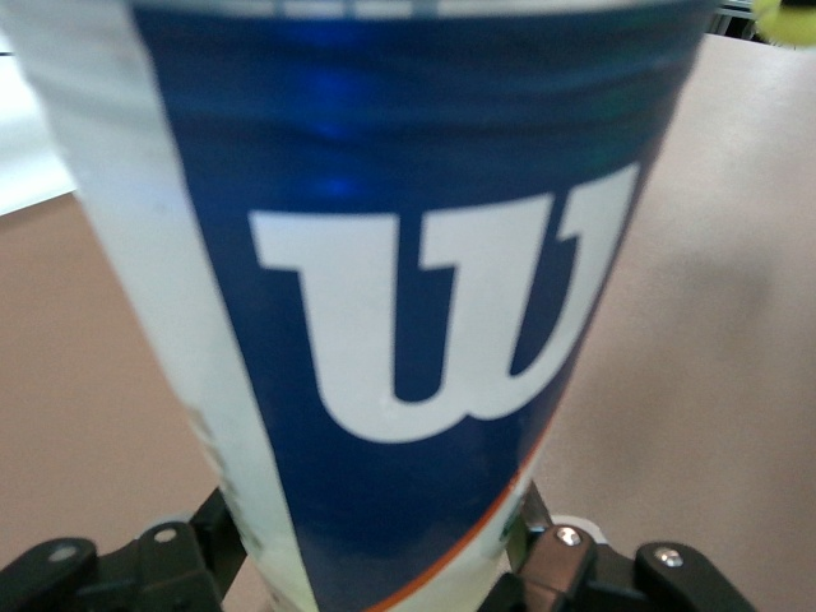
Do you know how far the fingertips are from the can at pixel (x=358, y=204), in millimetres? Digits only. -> 133
